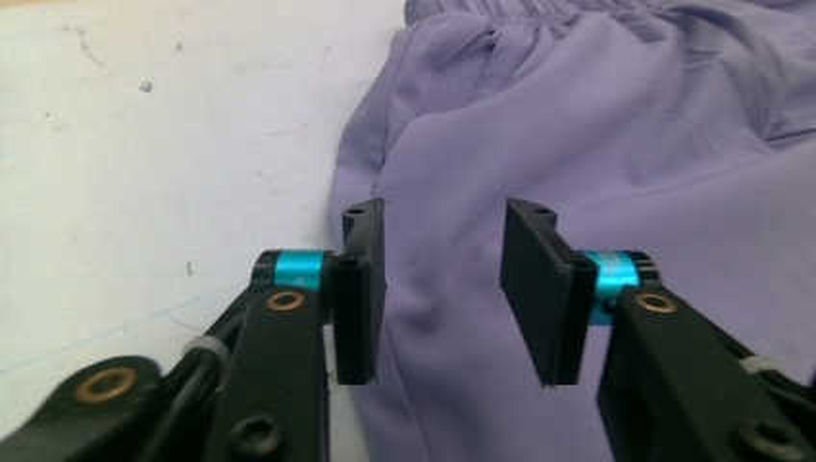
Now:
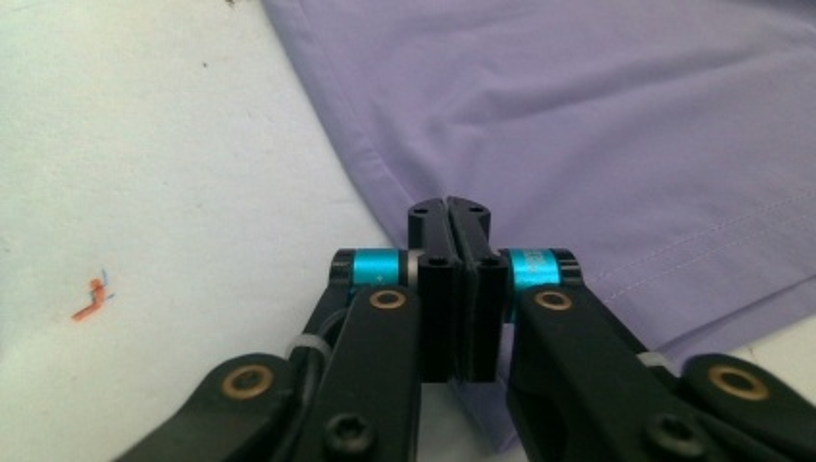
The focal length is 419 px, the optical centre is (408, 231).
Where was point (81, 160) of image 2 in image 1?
out of view
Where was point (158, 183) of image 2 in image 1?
out of view
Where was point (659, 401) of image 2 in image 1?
on the gripper
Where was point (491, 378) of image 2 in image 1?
on the gripper
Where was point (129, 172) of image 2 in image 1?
out of view
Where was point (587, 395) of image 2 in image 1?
on the gripper
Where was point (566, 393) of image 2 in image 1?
on the gripper
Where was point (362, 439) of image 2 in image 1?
on the gripper
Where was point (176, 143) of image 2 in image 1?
out of view
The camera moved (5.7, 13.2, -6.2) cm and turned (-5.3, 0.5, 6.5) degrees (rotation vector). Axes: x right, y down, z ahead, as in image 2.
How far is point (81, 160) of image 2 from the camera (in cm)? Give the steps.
Match in image 1: out of view, so can't triangulate
Depth ~ 13.4 cm
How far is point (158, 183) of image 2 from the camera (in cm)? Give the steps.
Match in image 1: out of view, so can't triangulate
Depth ~ 12.9 cm
